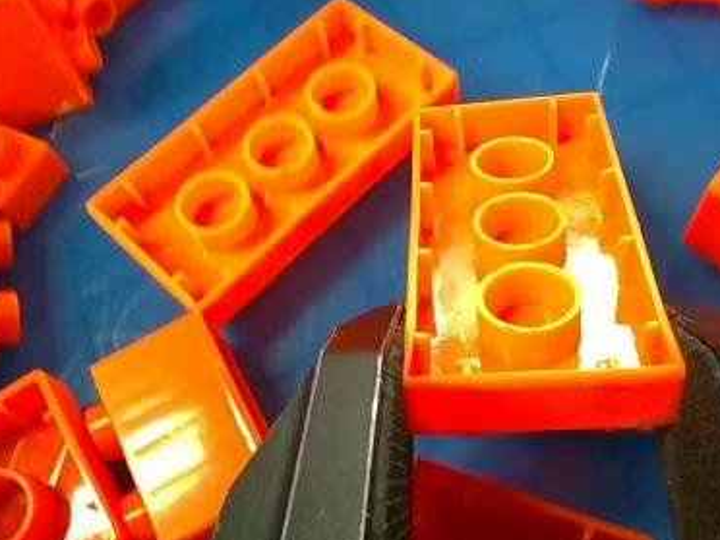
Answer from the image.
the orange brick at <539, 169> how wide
about 2.9 centimetres
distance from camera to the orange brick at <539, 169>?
about 11.1 centimetres
